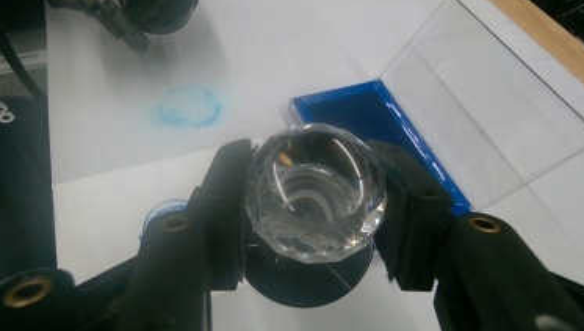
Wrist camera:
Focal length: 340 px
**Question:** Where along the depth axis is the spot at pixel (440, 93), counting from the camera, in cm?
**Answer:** Roughly 32.5 cm.

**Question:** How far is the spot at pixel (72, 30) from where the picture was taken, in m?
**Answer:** The spot at pixel (72, 30) sits about 0.306 m away.

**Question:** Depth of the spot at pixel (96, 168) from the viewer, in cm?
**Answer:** Somewhere near 23.8 cm.

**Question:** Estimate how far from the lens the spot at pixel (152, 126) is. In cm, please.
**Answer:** Its depth is about 26.3 cm.

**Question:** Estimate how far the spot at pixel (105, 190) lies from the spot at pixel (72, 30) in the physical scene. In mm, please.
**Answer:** Approximately 179 mm.

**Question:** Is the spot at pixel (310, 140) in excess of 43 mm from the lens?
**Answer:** Yes.

